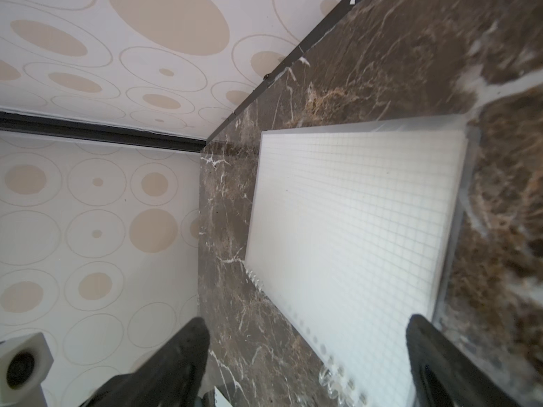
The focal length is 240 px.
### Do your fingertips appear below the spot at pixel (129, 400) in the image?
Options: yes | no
no

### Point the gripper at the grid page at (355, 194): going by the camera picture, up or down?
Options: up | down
up

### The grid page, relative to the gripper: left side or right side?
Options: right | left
right

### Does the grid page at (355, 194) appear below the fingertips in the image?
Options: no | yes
no

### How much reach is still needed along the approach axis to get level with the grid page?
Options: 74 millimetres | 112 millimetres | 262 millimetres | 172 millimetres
74 millimetres

